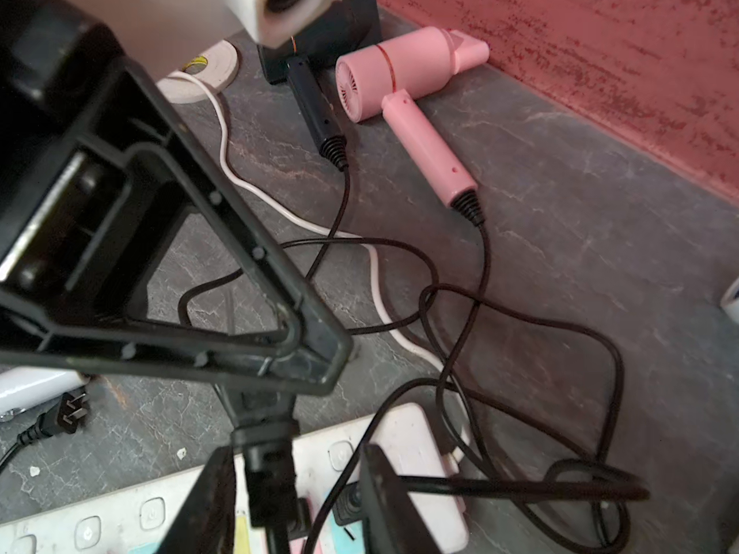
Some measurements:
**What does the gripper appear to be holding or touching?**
A black power cord

**Looking at this photo, is pixel (628,270) or pixel (461,430) farther from where the picture was taken?**
Pixel (628,270)

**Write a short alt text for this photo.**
A gripper reaches over a grey surface with a pink hair dryer, a dark hair dryer, tangled cords and a white power strip.

**Compute the depth of the plug at (268,473) in camera coordinates. Use mm.**
87 mm

**Looking at this photo, what's the depth of pixel (586,219) in mm?**
394 mm

**Could you estimate how far pixel (310,14) is from the camera in mm?**
120 mm

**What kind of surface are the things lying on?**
A grey, marble-look surface

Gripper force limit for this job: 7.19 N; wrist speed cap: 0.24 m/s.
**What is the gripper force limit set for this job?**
7.19 N

